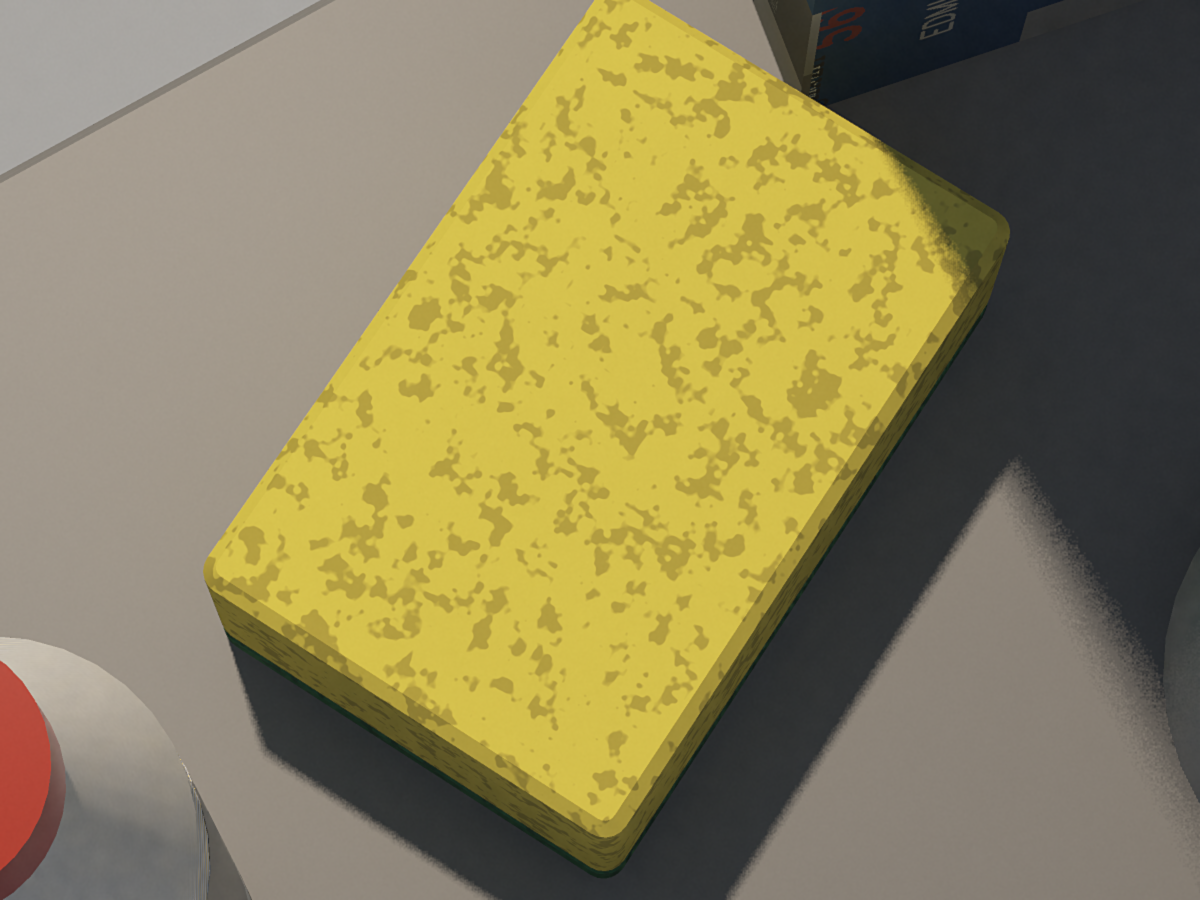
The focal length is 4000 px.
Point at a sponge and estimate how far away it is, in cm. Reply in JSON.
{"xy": [607, 429], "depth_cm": 57.7}
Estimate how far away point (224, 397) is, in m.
0.619
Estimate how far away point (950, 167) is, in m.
0.629
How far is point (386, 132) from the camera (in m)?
0.630
